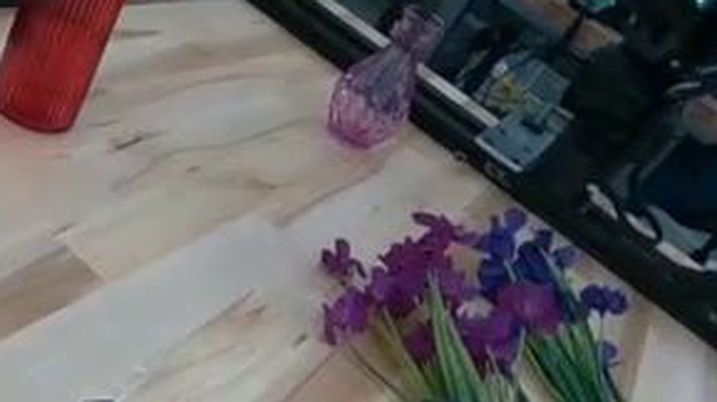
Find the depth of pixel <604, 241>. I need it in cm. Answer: The camera sees pixel <604, 241> at a depth of 76.5 centimeters.
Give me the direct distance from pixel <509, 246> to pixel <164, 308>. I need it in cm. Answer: A straight line from pixel <509, 246> to pixel <164, 308> would be 26.5 centimeters long.
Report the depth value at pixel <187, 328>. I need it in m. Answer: From the lens, pixel <187, 328> is about 0.378 meters away.
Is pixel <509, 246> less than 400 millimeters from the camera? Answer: no
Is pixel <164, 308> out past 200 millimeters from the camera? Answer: yes
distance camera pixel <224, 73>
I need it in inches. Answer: The range from the camera to pixel <224, 73> is 25.4 inches.
